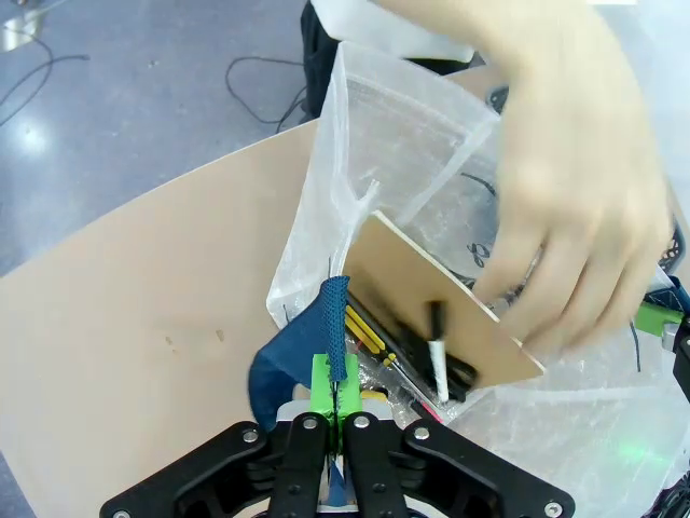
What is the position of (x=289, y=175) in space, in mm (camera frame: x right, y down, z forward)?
(-57, -111, 460)

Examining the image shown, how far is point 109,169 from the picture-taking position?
1.268 meters

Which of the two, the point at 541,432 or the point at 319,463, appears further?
the point at 541,432

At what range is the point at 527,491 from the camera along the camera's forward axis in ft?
0.241

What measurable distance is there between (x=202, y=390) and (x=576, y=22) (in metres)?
0.449

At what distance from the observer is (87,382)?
14.92 inches

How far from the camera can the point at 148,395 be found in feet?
1.273

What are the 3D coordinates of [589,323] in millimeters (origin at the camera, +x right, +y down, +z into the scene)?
(136, 30, 180)

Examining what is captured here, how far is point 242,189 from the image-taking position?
44.9cm

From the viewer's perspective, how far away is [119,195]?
1255 mm

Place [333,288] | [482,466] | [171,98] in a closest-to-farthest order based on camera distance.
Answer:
[482,466], [333,288], [171,98]

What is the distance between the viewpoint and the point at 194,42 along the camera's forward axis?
4.660 ft

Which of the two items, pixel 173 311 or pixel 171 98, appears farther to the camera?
pixel 171 98

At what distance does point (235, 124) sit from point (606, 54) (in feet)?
4.570

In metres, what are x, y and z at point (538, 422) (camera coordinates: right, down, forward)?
(0.267, 0.205, 0.443)

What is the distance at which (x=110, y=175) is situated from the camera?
126.5 cm

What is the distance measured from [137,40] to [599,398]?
2001mm

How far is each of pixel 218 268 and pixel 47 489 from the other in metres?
0.377

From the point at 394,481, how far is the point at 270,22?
72.14 inches

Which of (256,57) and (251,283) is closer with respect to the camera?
(251,283)

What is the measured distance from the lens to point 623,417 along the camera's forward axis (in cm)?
46.3

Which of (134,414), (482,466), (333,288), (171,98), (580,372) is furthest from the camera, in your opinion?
(171,98)

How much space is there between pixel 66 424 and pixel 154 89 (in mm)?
1407
